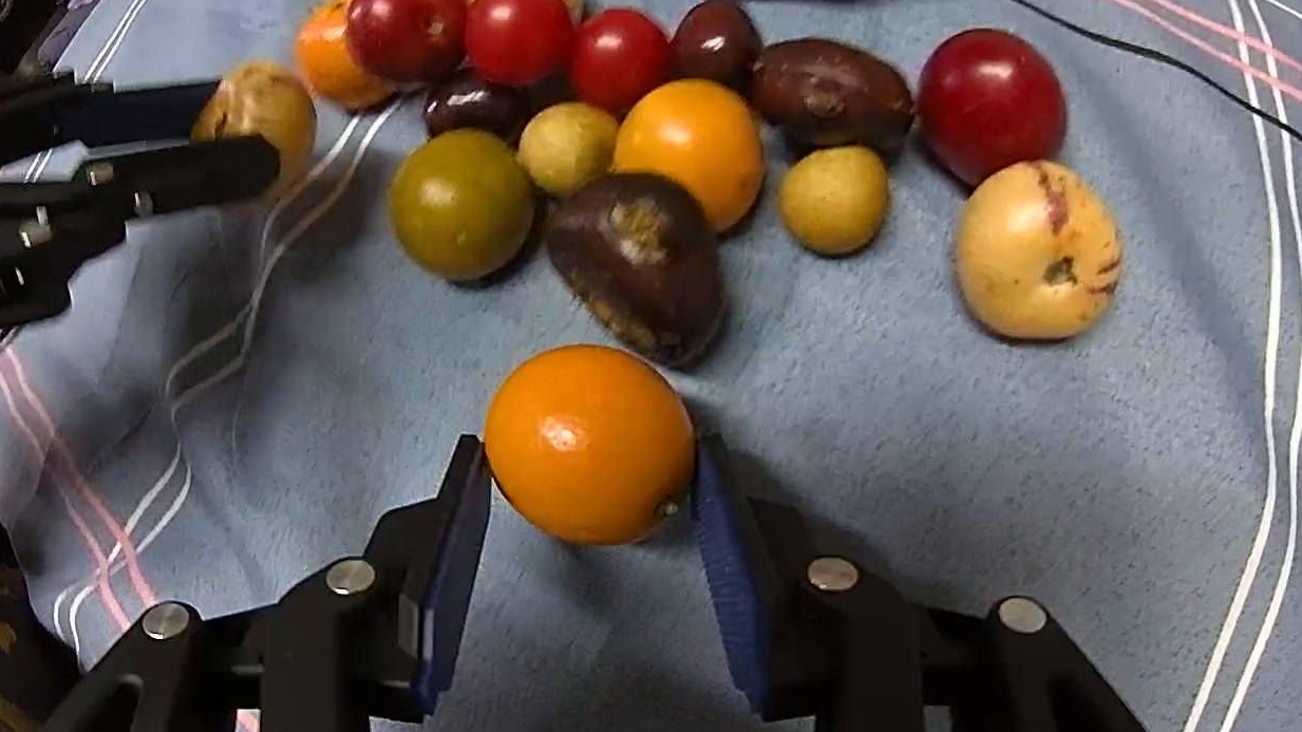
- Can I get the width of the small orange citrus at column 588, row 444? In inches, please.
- 1.5 inches
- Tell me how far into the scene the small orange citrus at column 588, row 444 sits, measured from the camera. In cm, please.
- 10.4 centimeters
